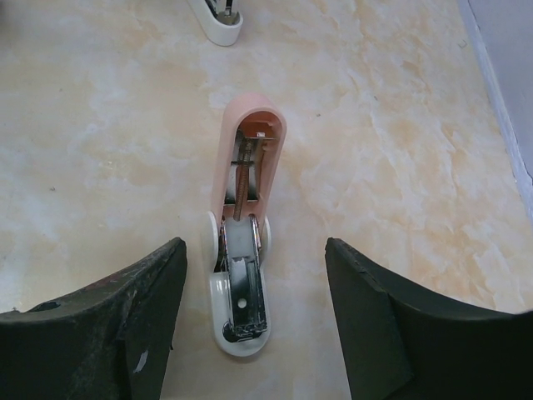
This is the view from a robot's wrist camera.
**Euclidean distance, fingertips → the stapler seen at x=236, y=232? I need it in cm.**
about 1.3 cm

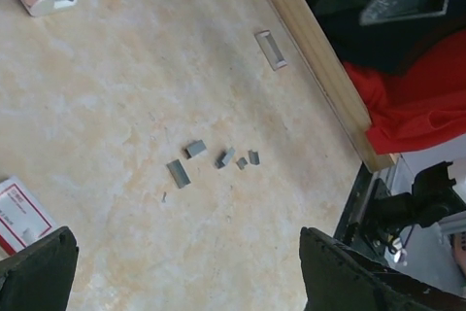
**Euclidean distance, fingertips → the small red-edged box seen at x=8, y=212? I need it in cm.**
about 17.5 cm

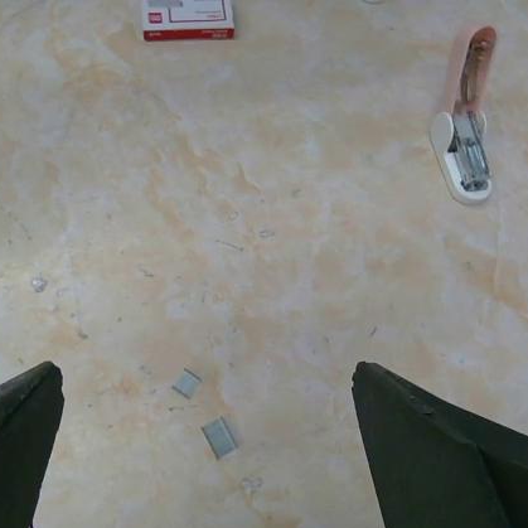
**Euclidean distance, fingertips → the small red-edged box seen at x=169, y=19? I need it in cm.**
about 31.9 cm

